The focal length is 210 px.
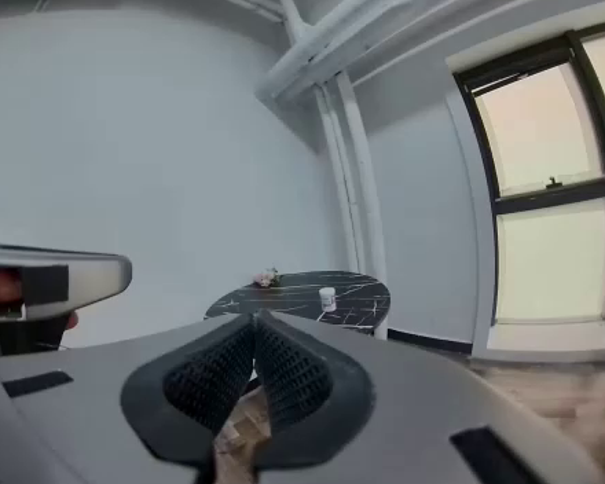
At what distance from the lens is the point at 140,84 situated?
2.467ft

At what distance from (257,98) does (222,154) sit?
0.63 meters

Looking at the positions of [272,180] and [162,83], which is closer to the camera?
[162,83]

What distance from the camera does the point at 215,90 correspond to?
109.9cm

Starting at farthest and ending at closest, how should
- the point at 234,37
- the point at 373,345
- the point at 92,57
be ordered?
1. the point at 234,37
2. the point at 92,57
3. the point at 373,345

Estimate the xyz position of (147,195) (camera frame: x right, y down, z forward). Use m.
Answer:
(-0.786, -0.220, 0.855)

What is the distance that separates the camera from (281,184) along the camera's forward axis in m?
1.50

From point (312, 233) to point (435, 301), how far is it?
1.05 m

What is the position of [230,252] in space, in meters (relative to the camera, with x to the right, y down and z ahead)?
(-0.432, 0.071, 1.212)

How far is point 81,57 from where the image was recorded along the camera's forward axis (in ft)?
1.50

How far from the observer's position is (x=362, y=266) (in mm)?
1555

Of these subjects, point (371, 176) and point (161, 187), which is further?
point (371, 176)

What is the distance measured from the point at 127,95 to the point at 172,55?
0.47m

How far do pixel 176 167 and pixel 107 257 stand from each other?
3.696 ft

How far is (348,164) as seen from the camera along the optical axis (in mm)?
1431

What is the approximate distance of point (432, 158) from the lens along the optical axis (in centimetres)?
124.0

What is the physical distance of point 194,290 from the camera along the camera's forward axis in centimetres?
105.2
